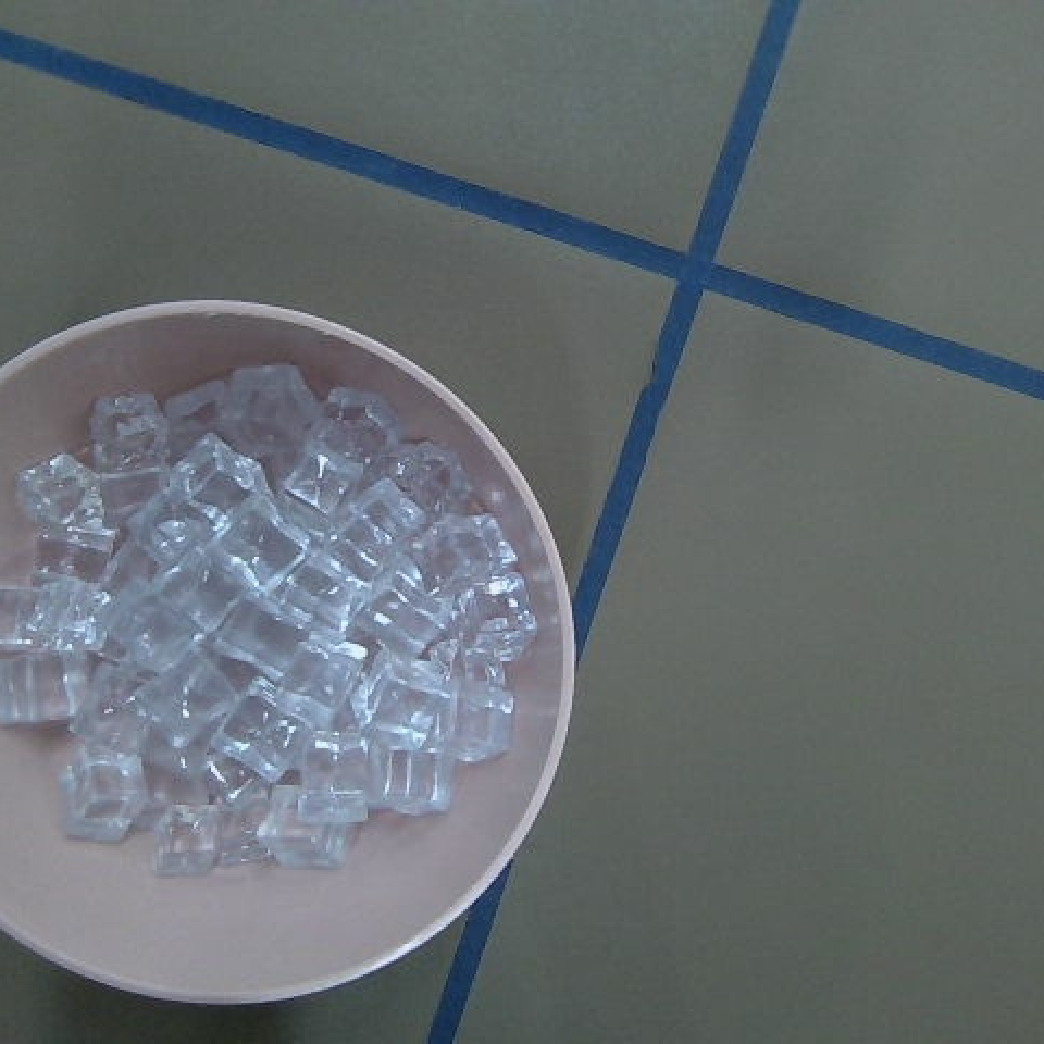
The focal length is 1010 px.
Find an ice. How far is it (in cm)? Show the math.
Location: (35, 686)
Edges: (39, 653), (39, 723)
Apparent size = 723 - 653 = 70 px
Physical size ~ 2.3 cm
Depth = focal length * physical size / apparent size = 1010 * 2.3 / 70 = 33.2 cm
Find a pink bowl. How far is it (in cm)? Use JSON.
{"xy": [249, 934], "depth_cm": 32.0}
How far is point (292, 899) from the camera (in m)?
0.33
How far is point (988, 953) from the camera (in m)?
0.40
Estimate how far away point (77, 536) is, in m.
0.33
